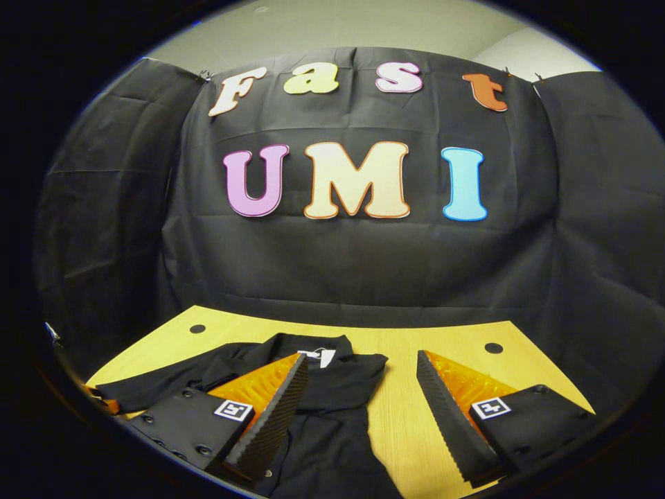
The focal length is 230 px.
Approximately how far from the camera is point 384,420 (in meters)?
0.265

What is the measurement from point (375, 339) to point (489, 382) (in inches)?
19.66

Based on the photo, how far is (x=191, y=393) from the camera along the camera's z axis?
68mm

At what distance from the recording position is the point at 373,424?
0.846 ft

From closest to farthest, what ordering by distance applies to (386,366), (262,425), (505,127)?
(262,425) → (386,366) → (505,127)

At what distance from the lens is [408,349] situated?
1.559 ft

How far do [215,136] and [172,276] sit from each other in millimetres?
772

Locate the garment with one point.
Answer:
(336,443)

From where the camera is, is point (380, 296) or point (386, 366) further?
point (380, 296)

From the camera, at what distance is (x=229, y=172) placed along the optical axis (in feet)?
2.725

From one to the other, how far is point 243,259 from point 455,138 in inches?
38.06

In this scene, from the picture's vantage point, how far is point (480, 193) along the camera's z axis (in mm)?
668

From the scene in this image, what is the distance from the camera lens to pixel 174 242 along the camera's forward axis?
0.906 metres

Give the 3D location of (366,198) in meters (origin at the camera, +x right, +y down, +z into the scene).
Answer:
(0.112, -0.201, 0.762)

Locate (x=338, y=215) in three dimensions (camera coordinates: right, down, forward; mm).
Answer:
(19, -133, 783)

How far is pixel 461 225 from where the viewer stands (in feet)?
2.298

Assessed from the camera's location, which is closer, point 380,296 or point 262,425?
point 262,425

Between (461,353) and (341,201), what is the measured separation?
64.4 centimetres
